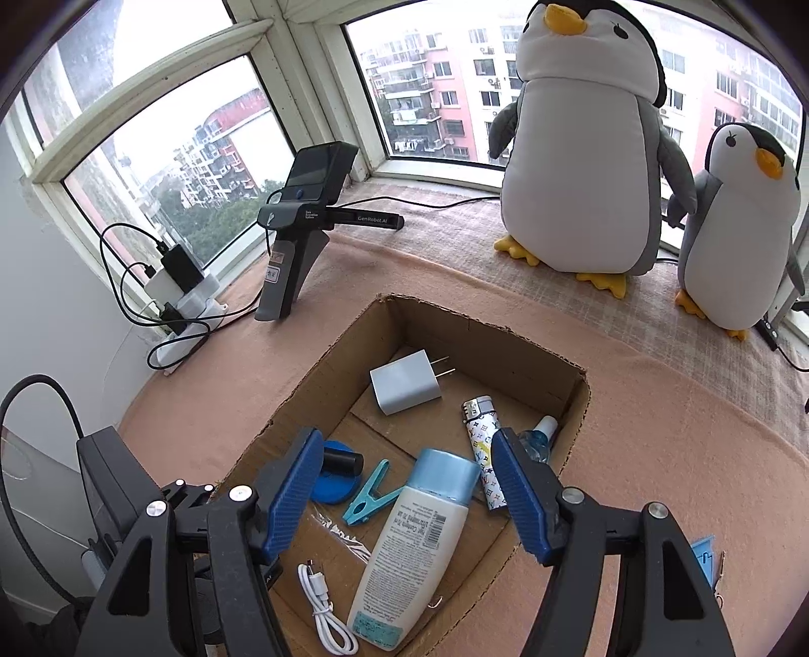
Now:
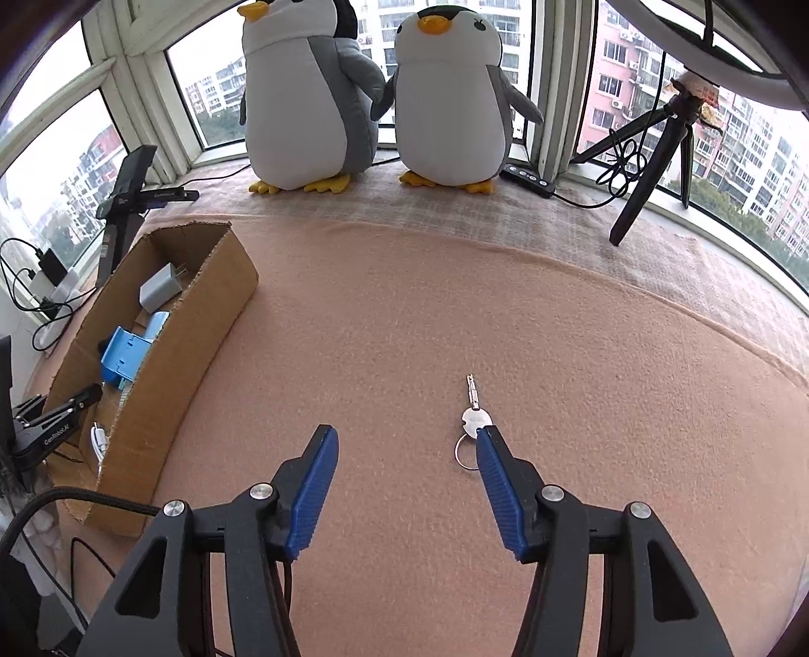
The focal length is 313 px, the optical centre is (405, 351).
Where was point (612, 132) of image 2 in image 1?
out of view
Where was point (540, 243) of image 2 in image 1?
[773, 415]
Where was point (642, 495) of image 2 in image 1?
out of view
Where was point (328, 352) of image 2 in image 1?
hidden
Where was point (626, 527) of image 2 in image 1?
on the gripper
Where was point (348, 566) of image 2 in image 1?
out of view
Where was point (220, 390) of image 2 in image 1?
[521, 559]
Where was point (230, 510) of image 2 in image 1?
on the gripper
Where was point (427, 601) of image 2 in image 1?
out of view
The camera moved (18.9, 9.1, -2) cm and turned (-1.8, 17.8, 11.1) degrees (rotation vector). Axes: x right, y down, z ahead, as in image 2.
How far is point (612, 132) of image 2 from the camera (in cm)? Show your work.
In image 1: out of view, so can't triangulate
Depth by eye ≈ 21.5 cm
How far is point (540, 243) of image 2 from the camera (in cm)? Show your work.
In image 1: (773, 415)
Lens distortion: too large to triangulate
Depth by eye ≈ 25.7 cm
